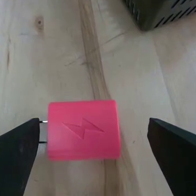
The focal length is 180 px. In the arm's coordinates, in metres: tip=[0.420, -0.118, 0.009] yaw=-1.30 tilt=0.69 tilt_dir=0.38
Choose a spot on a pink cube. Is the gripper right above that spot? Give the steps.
Pink cube: pixel (83, 129)
Where the gripper would land: (97, 127)
Error right in the picture ≈ -0.007 m
Error up in the picture ≈ -0.004 m
Picture right, in the arm's axes = (cos(yaw), sin(yaw)) = (cos(-1.30), sin(-1.30)) = (0.267, -0.964)
Picture up, in the arm's axes = (-sin(yaw), cos(yaw)) = (0.964, 0.267)
Move = error right × picture right + error up × picture up = -0.007 × (0.267, -0.964) + (-0.004) × (0.964, 0.267) = (-0.006, 0.006) m
New position = tip + move = (0.420, -0.118) + (-0.006, 0.006) = (0.414, -0.112) m
Distance to move = √((-0.006)² + 0.006²) = 0.008 m
Lined up (within 0.02 m)? 0.008 < 0.02, so yes
